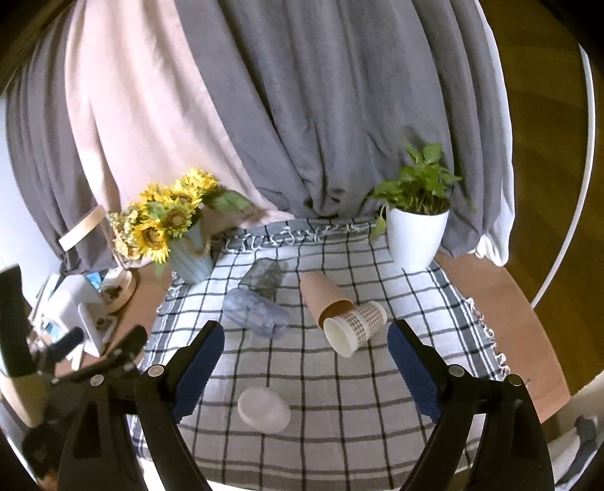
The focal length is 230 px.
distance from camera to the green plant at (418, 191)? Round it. Along the camera's viewing axis, the green plant at (418, 191) is 0.43 m out.
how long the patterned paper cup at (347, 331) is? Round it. The estimate for the length of the patterned paper cup at (347, 331) is 0.11 m.
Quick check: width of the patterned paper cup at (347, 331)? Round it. The patterned paper cup at (347, 331) is roughly 0.06 m across.
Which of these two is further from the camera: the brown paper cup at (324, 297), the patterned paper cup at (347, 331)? Between the brown paper cup at (324, 297) and the patterned paper cup at (347, 331), the more distant from the lens is the brown paper cup.
